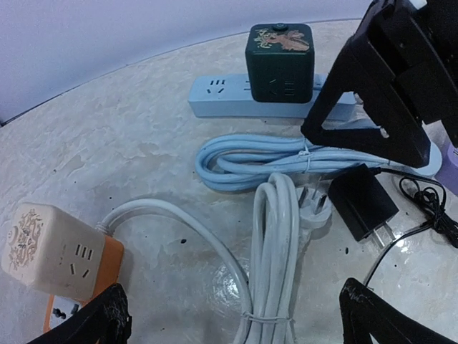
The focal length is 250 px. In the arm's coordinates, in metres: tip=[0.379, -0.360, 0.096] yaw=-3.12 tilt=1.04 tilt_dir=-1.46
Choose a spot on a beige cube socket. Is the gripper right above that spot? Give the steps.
Beige cube socket: pixel (53, 251)
Spot straight below the gripper: (250, 305)
Error right in the image: about -0.114 m
Error up in the image: about 0.020 m
Image right, in the arm's axes = (cos(yaw), sin(yaw)) = (cos(-3.12), sin(-3.12)) = (-1.000, -0.022)
Image up, in the arm's axes = (-sin(yaw), cos(yaw)) = (0.022, -1.000)
Move = error right * image right + error up * image up = -0.114 * (-1.000, -0.022) + 0.020 * (0.022, -1.000) = (0.114, -0.017) m
Goal = tip + move = (0.379, -0.360) + (0.114, -0.017) = (0.493, -0.377) m
Length of the move = sqrt(0.114^2 + (-0.017)^2) = 0.115 m
Lined up (within 0.02 m)? 0.115 >= 0.02, so no
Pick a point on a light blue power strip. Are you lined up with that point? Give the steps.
Light blue power strip: pixel (217, 96)
Spot straight below the gripper: (250, 305)
Error right in the image: about -0.021 m
Error up in the image: about 0.191 m
Image right, in the arm's axes = (cos(yaw), sin(yaw)) = (cos(-3.12), sin(-3.12)) = (-1.000, -0.022)
Image up, in the arm's axes = (-sin(yaw), cos(yaw)) = (0.022, -1.000)
Move = error right * image right + error up * image up = -0.021 * (-1.000, -0.022) + 0.191 * (0.022, -1.000) = (0.025, -0.191) m
Goal = tip + move = (0.379, -0.360) + (0.025, -0.191) = (0.404, -0.551) m
Length of the move = sqrt(0.025^2 + (-0.191)^2) = 0.193 m
Lined up (within 0.02 m)? 0.193 >= 0.02, so no
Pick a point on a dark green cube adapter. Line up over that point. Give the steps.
Dark green cube adapter: pixel (280, 51)
Spot straight below the gripper: (250, 305)
Error right in the image: about 0.043 m
Error up in the image: about 0.165 m
Image right, in the arm's axes = (cos(yaw), sin(yaw)) = (cos(-3.12), sin(-3.12)) = (-1.000, -0.022)
Image up, in the arm's axes = (-sin(yaw), cos(yaw)) = (0.022, -1.000)
Move = error right * image right + error up * image up = 0.043 * (-1.000, -0.022) + 0.165 * (0.022, -1.000) = (-0.039, -0.166) m
Goal = tip + move = (0.379, -0.360) + (-0.039, -0.166) = (0.340, -0.526) m
Length of the move = sqrt((-0.039)^2 + (-0.166)^2) = 0.171 m
Lined up before the move (within 0.02 m)? 0.171 >= 0.02, so no
